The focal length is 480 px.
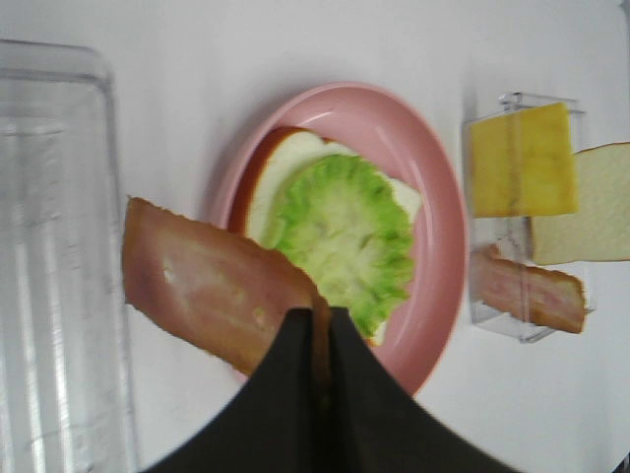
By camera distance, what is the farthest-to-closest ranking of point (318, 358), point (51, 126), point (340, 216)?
point (340, 216) → point (51, 126) → point (318, 358)

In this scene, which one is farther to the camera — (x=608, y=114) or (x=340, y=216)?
(x=608, y=114)

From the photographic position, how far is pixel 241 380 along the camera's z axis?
27.6 cm

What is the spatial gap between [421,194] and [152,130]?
19.8 cm

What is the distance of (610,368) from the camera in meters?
0.61

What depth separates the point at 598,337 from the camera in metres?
0.59

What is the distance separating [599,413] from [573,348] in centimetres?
11.3

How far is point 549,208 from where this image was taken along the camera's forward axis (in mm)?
363

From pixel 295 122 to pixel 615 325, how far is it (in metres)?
0.56

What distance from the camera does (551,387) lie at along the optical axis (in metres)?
0.51

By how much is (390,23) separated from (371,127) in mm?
90

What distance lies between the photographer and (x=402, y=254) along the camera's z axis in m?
0.32

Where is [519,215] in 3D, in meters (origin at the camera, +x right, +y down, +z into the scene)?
(0.159, 0.000, 0.378)

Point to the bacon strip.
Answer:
[208, 288]

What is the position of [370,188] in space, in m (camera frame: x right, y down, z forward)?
(0.036, -0.016, 0.302)

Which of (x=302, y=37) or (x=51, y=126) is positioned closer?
(x=51, y=126)

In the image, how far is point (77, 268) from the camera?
220 millimetres

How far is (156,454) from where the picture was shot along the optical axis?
24.4 centimetres
